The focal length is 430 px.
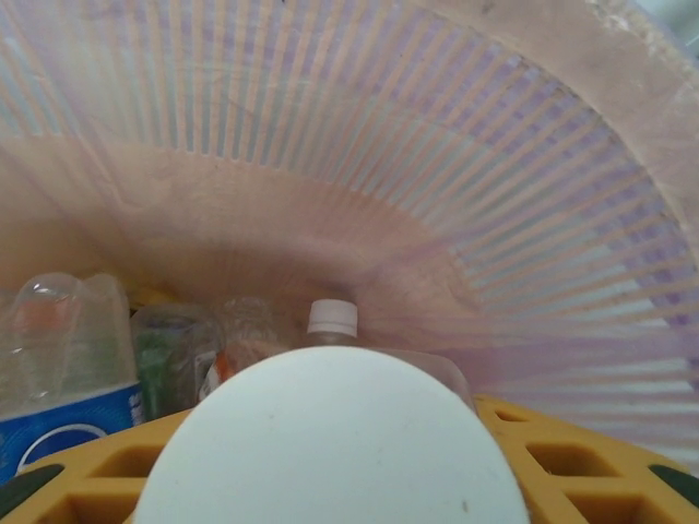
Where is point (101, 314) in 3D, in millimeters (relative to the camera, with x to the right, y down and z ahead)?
(-93, 20, 160)

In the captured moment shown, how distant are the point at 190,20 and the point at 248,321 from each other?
199 mm

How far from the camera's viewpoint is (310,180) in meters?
0.17

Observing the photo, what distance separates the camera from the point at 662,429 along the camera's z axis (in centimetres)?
10.6

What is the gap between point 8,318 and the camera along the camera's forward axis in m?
0.15

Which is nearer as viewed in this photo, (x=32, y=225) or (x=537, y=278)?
(x=537, y=278)

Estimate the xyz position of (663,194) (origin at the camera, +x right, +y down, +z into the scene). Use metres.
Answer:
(0.078, -0.017, 0.107)

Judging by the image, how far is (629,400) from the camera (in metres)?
0.12

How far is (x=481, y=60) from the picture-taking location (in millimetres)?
113

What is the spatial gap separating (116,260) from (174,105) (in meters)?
0.13

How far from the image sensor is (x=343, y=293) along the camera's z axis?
26.3 centimetres

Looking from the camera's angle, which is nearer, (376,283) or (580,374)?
(580,374)

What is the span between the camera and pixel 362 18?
0.11 m

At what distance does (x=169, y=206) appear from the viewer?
0.19 metres

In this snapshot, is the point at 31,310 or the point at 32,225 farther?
the point at 32,225

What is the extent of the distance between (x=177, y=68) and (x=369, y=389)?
0.11 m

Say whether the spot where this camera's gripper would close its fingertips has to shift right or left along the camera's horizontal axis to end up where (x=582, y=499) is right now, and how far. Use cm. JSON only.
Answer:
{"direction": "right", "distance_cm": 3.1}

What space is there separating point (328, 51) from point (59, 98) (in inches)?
3.28

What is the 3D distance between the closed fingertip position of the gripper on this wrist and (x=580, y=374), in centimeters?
7.9

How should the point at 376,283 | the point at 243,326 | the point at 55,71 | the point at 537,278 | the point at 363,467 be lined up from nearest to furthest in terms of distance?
the point at 363,467 < the point at 55,71 < the point at 537,278 < the point at 376,283 < the point at 243,326

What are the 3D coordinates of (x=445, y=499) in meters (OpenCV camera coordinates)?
(0.011, 0.028, 0.050)

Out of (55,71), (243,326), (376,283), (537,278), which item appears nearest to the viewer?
(55,71)

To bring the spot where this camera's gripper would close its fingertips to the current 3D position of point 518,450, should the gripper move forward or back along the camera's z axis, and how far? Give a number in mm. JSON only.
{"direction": "back", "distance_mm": 26}

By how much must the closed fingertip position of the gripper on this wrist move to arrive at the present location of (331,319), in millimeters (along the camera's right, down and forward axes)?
(-12, 1, 166)

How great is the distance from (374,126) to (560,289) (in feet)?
0.27

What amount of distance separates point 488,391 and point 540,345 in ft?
0.10

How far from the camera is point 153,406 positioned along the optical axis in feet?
0.64
